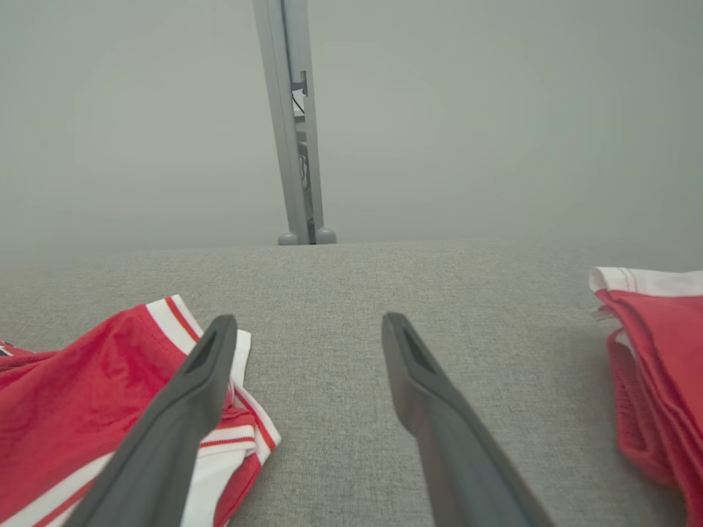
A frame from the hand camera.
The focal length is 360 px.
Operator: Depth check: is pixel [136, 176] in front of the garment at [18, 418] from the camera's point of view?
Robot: No.
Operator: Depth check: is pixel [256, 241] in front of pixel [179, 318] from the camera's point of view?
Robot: No.
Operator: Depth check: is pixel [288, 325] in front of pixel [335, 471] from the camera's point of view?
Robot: No.
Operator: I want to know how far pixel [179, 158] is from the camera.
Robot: 0.611 m.
